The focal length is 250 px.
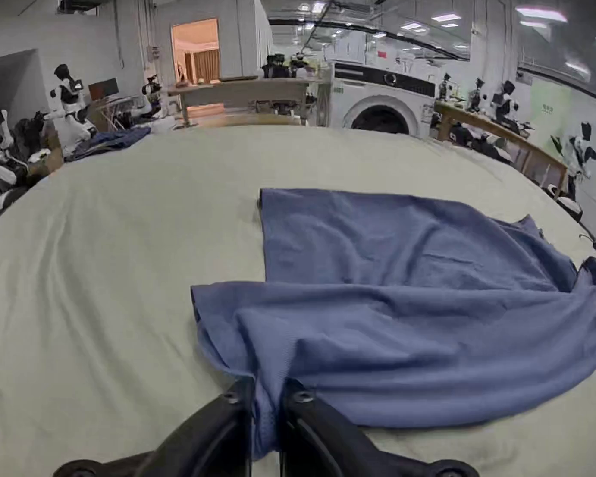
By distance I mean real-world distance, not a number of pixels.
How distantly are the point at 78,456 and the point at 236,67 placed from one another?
6.411 metres

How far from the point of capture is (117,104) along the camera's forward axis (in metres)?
3.035

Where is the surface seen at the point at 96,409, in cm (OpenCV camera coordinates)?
(-14.4, 12.2, 10.5)

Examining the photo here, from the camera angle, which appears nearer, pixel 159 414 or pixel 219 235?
pixel 159 414

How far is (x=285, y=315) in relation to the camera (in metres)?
0.182

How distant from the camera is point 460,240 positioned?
0.955ft

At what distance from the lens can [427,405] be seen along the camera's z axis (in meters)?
0.136

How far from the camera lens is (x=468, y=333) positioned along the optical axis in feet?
0.600

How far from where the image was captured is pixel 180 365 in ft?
0.494

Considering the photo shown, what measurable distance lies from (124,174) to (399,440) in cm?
62.5

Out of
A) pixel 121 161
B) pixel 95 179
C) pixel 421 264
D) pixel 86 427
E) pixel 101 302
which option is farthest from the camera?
pixel 121 161

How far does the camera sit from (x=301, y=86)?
1198 millimetres

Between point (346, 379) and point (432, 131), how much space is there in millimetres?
1555

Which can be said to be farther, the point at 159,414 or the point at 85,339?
the point at 85,339

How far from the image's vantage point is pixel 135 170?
459mm

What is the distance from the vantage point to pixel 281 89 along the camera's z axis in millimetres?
1217

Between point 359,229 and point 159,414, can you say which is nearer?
point 159,414

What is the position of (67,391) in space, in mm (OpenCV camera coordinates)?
(-181, 117, 107)

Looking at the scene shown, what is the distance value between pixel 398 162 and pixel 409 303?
18.17 inches

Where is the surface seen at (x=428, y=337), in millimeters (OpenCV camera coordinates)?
(114, 79, 181)

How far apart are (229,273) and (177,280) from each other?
0.053 meters

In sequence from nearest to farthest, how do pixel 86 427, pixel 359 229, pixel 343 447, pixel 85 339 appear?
pixel 343 447 < pixel 86 427 < pixel 85 339 < pixel 359 229

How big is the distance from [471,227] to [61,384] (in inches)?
20.21
